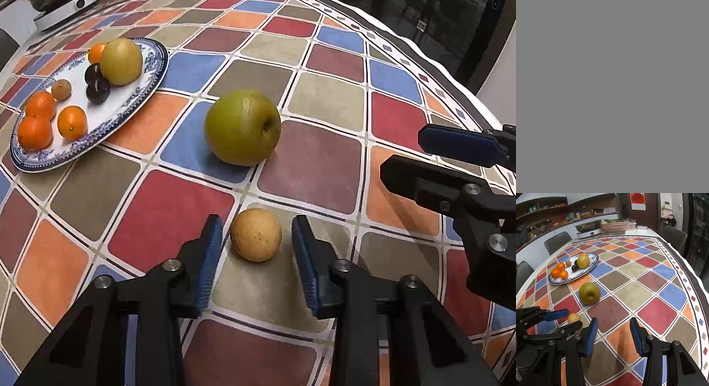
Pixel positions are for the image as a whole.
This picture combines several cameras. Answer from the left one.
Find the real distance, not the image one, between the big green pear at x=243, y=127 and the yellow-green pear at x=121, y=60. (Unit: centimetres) 15.7 cm
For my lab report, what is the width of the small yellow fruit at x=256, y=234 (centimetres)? 2.6 cm
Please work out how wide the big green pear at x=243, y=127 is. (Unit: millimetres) 46 mm
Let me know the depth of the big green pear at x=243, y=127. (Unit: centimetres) 13.0 cm
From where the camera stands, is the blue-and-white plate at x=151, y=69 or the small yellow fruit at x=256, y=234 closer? the small yellow fruit
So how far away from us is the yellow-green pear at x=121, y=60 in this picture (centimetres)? 18.8 cm
